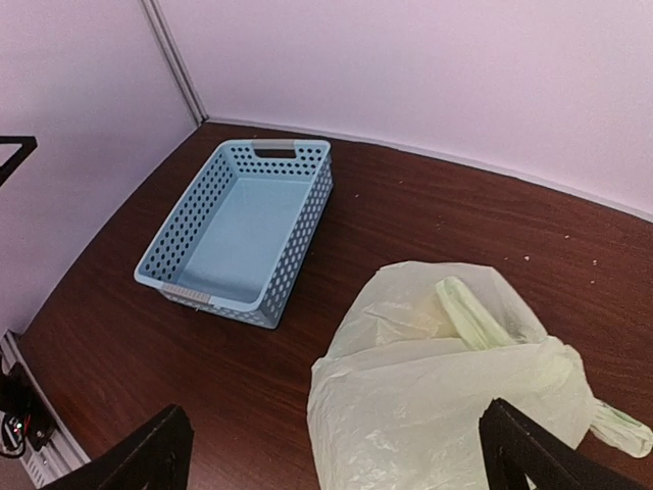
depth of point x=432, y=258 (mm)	461
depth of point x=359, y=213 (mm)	531
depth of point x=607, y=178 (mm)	444
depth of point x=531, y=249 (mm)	439
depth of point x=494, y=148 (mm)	535
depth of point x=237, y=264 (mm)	506
